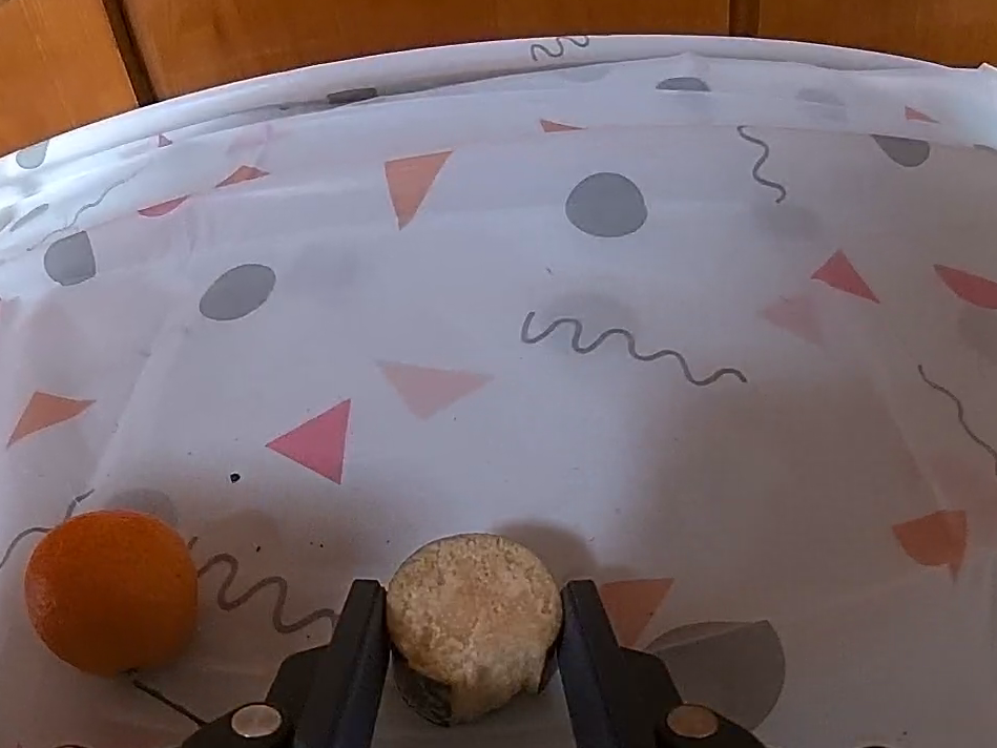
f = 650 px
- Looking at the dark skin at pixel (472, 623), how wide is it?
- around 3.1 centimetres
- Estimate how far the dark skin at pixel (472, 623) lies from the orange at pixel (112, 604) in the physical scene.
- around 7.4 centimetres
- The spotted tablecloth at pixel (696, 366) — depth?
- around 17.9 centimetres
